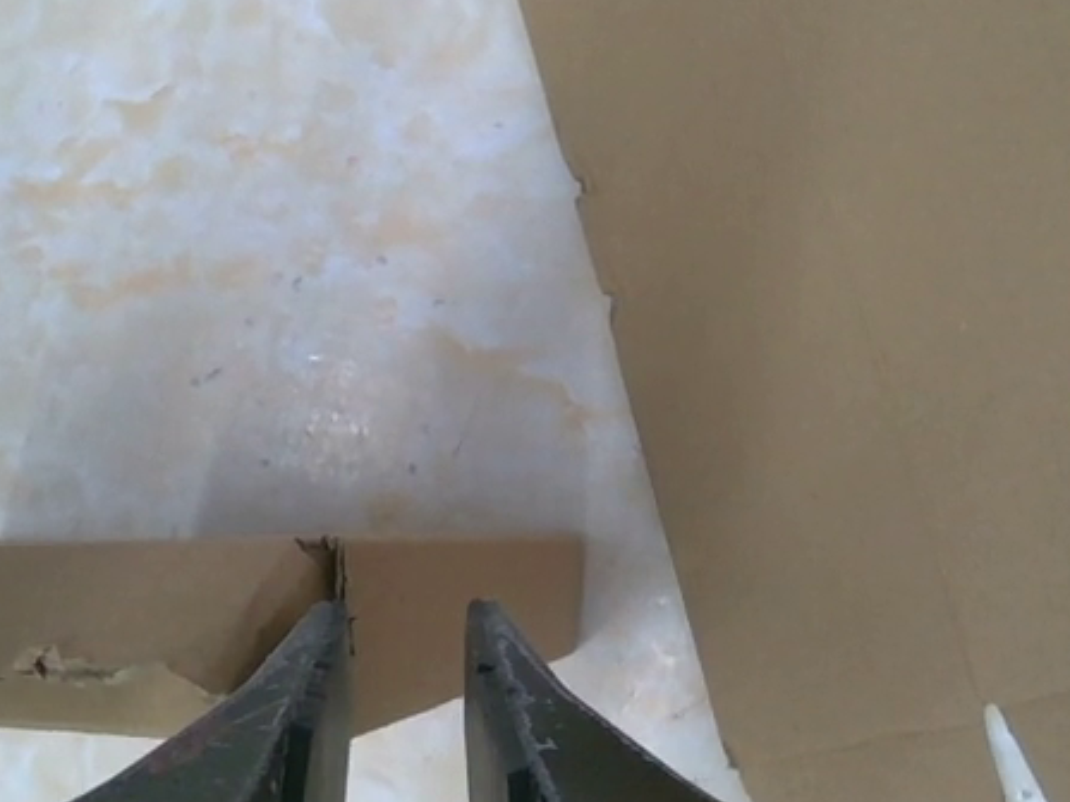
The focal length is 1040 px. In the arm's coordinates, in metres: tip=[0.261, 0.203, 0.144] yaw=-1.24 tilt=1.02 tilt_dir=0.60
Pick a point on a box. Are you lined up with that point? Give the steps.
Box: pixel (1008, 144)
Spot straight below the gripper: (618, 598)
Offset right in the image ≈ 0.094 m
Offset up in the image ≈ 0.105 m
Image right, in the arm's axes = (cos(yaw), sin(yaw)) = (cos(-1.24), sin(-1.24)) = (0.325, -0.946)
Image up, in the arm's axes = (-sin(yaw), cos(yaw)) = (0.946, 0.325)
Move = offset right × image right + offset up × image up = 0.094 × (0.325, -0.946) + 0.105 × (0.946, 0.325) = (0.130, -0.055) m
Target = tip + move = (0.261, 0.203) + (0.130, -0.055) = (0.391, 0.148) m
Distance to move = √(0.130² + (-0.055)²) = 0.141 m
Lined up (within 0.02 m)? 0.141 ≥ 0.02, so no
